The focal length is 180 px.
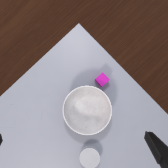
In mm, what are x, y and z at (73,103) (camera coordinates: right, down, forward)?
(-26, 49, 434)

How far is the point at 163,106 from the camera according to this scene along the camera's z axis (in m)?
1.221

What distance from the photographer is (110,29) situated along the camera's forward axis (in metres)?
1.254

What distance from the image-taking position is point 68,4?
126.3 cm

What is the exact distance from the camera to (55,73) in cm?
44.8

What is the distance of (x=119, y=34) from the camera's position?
4.109 feet

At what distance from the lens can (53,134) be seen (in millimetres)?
437

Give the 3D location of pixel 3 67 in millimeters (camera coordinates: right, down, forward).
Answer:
(-572, -116, 1225)

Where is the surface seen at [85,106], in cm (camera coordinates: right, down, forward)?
(0.4, 5.7, 43.9)

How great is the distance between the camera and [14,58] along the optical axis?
1.231 meters

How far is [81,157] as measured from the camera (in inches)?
16.32

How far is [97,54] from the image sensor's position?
452 mm
